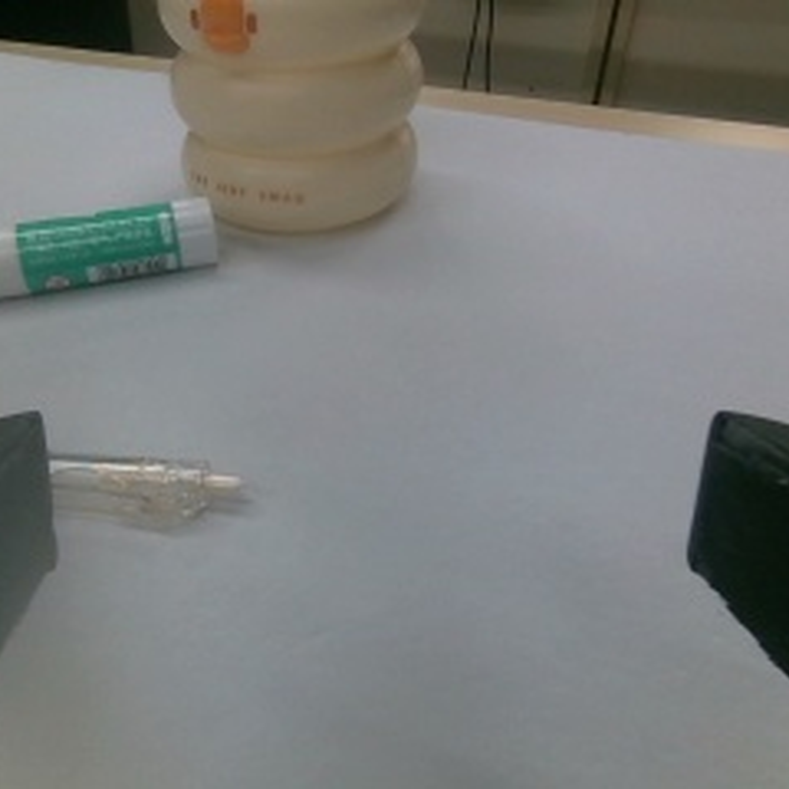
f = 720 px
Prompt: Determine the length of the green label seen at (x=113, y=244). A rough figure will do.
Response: 0.06 m

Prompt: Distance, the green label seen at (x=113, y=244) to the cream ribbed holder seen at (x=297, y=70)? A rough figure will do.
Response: 0.09 m

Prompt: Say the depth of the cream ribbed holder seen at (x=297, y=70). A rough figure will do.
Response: 0.25 m

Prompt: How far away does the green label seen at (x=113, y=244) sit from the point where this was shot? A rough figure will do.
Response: 0.26 m

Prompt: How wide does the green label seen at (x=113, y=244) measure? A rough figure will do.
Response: 0.02 m

